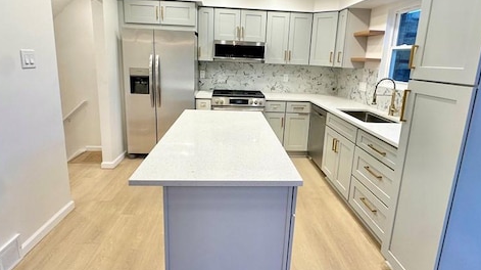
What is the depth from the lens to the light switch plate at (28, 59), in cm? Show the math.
Edge pixels: (27, 49), (27, 69)
Actual size across the line of sight ≈ 14.1 cm
Apparent size = 69 - 49 = 20 px
Focal length ≈ 260 px
Depth = focal length · actual size / apparent size = 260 · 14.1 / 20 = 183.3 cm
